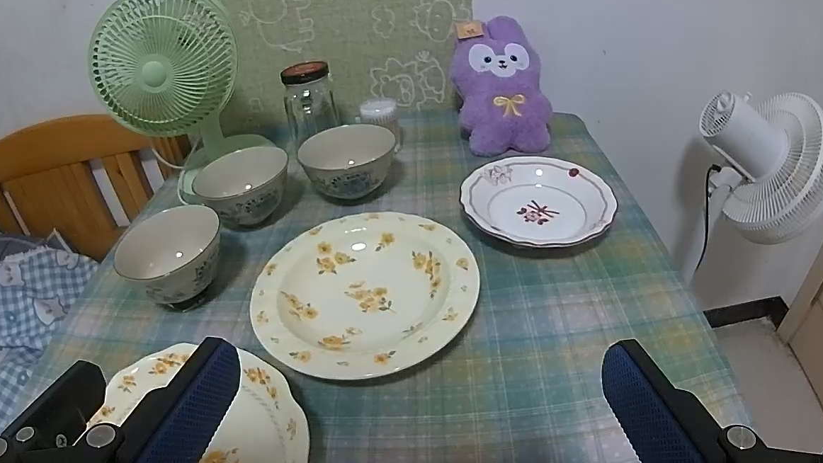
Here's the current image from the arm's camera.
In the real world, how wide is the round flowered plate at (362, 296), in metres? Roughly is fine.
~0.20 m.
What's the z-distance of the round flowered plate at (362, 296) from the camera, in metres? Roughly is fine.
~0.40 m.
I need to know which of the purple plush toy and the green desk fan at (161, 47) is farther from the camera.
The purple plush toy.
